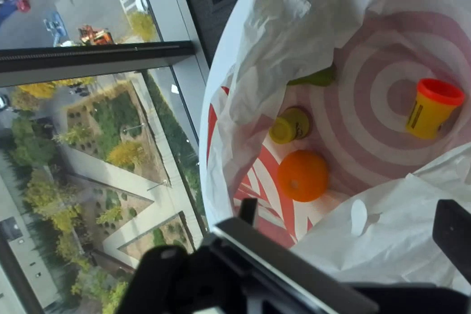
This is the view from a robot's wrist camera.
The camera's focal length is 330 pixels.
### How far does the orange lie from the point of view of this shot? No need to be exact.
~47 cm

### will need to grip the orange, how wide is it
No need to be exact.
~8 cm

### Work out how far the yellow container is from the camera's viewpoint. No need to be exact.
~38 cm

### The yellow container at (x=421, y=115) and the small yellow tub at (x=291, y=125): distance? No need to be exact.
~17 cm

